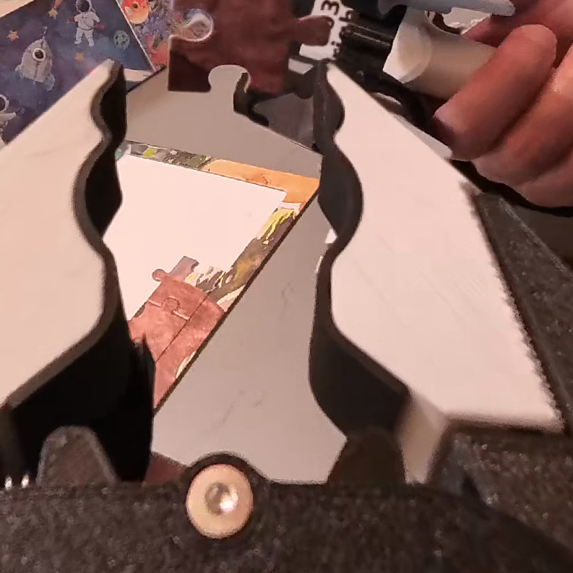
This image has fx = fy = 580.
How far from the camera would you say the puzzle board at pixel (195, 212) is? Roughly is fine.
Around 36 centimetres
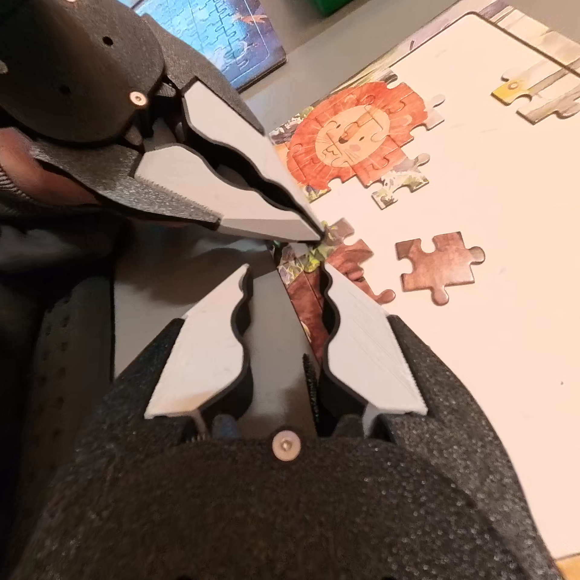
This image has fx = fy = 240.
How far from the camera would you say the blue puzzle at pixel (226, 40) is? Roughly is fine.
Around 26 centimetres
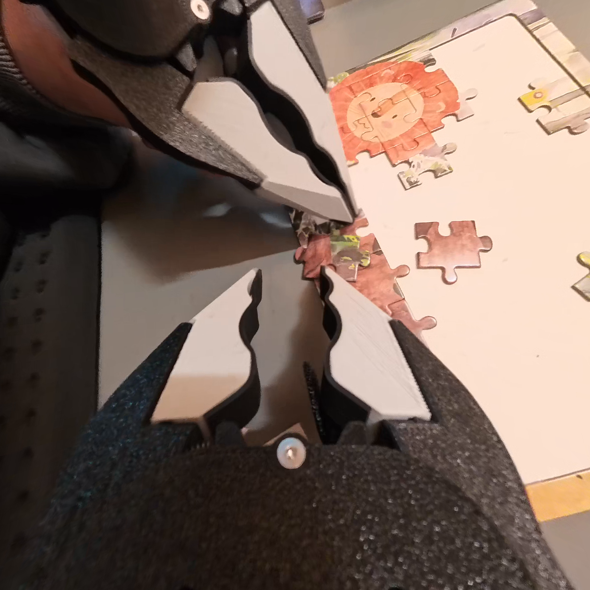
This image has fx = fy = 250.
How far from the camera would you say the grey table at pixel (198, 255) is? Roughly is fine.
Around 18 centimetres
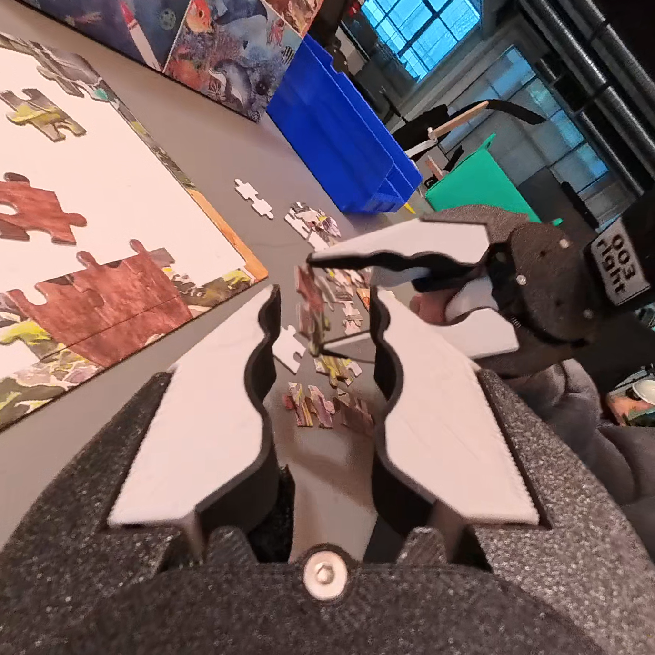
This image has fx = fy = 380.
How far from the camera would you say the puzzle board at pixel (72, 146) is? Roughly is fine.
Around 23 centimetres
